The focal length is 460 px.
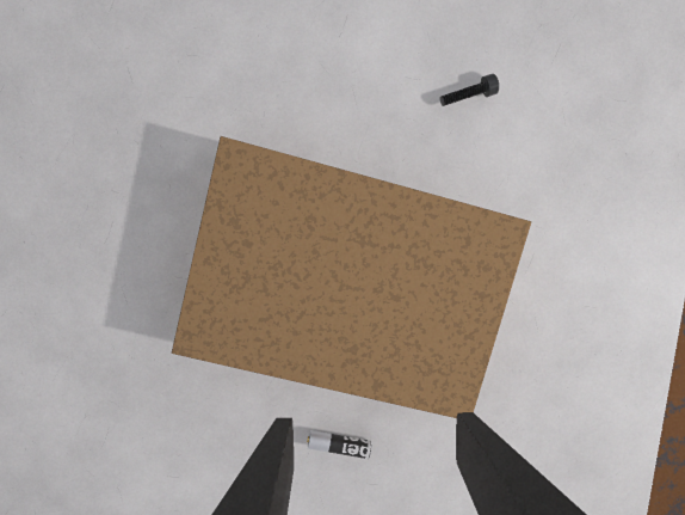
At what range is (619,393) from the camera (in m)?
0.379

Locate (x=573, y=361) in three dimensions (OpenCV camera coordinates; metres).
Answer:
(0.192, 0.086, 0.374)

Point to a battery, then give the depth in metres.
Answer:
(339, 445), 0.356 metres

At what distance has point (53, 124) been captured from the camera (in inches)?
13.17

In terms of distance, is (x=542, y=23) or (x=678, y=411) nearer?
(x=542, y=23)

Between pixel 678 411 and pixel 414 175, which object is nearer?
pixel 414 175

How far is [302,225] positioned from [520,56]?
211mm

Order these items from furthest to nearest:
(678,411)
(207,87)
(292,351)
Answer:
(678,411) → (207,87) → (292,351)

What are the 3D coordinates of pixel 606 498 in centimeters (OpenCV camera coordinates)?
(23.0, 21.0, 38.8)

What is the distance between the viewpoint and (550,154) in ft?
1.164

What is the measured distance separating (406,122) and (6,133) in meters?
0.291

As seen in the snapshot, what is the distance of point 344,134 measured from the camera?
1.133ft

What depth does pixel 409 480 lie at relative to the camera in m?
0.377

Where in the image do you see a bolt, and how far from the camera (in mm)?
(483,87), 337 mm

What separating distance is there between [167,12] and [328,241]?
0.201m

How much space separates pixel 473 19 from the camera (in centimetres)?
34.2

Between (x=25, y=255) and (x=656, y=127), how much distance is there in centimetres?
49.4

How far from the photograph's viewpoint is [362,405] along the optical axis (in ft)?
1.208

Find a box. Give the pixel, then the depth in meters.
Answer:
[346,281], 0.313 meters

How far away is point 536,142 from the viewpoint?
35.3cm
